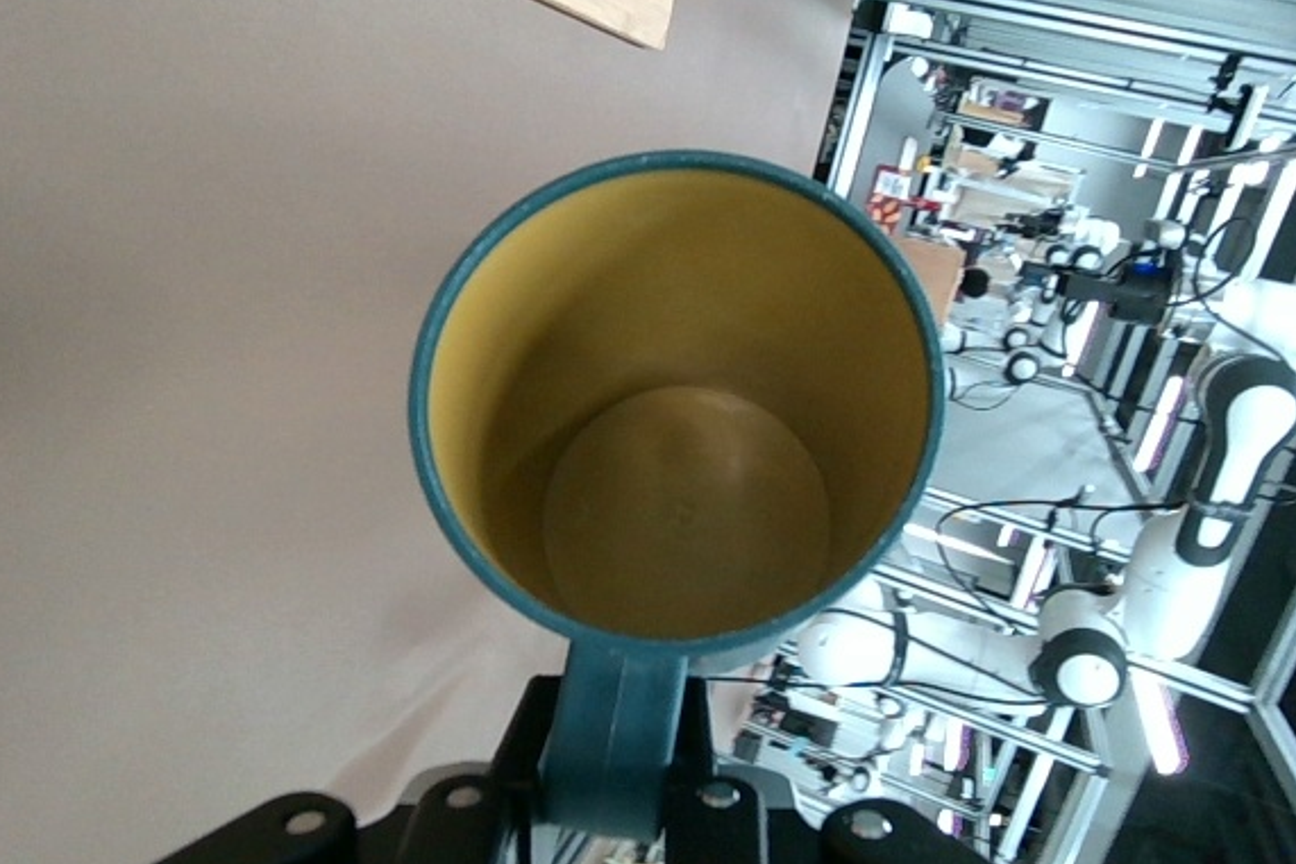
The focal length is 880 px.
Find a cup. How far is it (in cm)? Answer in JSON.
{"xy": [679, 382], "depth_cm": 18.5}
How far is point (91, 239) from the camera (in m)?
0.39
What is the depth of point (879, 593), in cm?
127.3
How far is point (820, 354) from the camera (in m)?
0.16
